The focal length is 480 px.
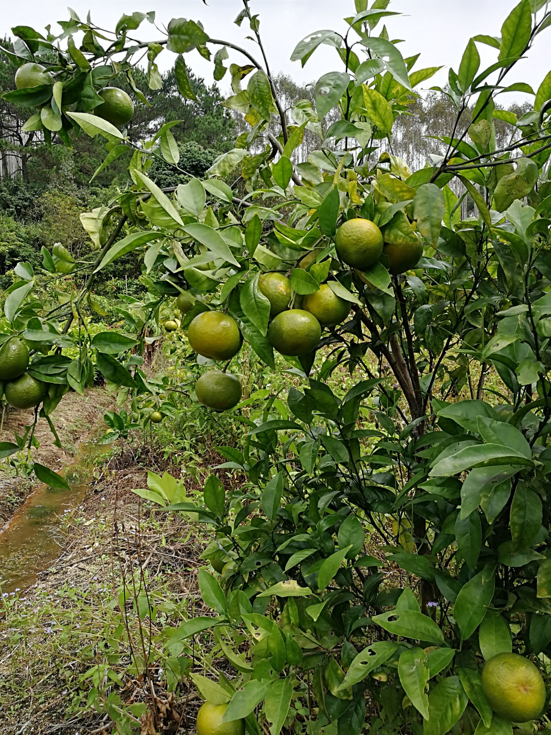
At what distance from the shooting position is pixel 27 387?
0.54m

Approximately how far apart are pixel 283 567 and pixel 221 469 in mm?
1738

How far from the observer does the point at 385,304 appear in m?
0.56

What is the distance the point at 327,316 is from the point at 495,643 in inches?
15.0

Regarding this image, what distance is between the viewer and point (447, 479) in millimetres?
553

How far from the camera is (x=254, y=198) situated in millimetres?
1123

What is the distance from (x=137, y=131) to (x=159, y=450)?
18764mm

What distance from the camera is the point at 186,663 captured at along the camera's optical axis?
0.92 m

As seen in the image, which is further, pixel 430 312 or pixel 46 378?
pixel 430 312

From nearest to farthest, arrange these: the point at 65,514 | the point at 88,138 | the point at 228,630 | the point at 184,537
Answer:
the point at 228,630 < the point at 184,537 < the point at 65,514 < the point at 88,138

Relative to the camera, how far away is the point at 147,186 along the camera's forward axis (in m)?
0.45

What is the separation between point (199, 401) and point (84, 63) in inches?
17.8

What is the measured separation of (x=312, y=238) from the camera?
499 mm

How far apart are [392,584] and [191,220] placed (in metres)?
1.26

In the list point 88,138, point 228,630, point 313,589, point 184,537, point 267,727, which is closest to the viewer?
point 313,589

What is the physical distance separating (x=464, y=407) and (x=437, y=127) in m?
14.0

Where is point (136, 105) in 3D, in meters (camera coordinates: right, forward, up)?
(-4.57, 15.76, 8.65)

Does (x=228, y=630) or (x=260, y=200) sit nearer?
(x=228, y=630)

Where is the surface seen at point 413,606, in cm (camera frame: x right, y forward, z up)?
(16, 54, -27)

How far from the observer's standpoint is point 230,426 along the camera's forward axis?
2645mm

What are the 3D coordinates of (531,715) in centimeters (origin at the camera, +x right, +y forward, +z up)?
(25, 46, -33)

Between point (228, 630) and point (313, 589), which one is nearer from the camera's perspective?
point (313, 589)

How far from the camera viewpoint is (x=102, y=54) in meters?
0.64
